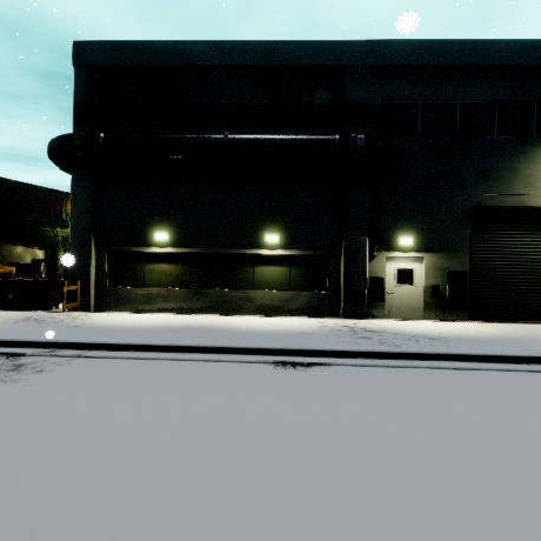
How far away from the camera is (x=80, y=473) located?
12.3 ft

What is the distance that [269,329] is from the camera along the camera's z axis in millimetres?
11245

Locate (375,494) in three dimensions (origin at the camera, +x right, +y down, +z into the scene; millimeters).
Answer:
(977, 2103, 3628)

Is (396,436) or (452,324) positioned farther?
(452,324)

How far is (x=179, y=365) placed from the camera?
26.1ft

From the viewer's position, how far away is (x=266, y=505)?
11.1 ft

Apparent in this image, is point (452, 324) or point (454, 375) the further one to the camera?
point (452, 324)

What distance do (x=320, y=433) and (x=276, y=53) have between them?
1459 cm

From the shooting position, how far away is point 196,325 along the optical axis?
38.5 ft

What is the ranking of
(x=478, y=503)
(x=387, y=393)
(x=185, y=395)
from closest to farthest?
(x=478, y=503), (x=185, y=395), (x=387, y=393)

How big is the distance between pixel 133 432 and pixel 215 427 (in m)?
1.04

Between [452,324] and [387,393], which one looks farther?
[452,324]

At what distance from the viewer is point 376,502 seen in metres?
3.50

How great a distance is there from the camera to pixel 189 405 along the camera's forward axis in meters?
5.71

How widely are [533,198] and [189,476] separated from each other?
16606 millimetres

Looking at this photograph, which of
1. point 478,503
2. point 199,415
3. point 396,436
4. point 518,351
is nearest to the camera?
point 478,503

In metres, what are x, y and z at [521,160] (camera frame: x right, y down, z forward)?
(9.81, -4.33, 15.13)

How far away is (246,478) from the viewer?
381 centimetres

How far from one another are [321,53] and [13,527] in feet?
53.9

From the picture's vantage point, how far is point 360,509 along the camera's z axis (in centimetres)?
338

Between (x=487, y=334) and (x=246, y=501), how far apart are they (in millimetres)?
10482

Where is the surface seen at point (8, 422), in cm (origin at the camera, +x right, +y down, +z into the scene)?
(-346, 200, 485)

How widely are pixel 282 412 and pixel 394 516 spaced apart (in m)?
2.41
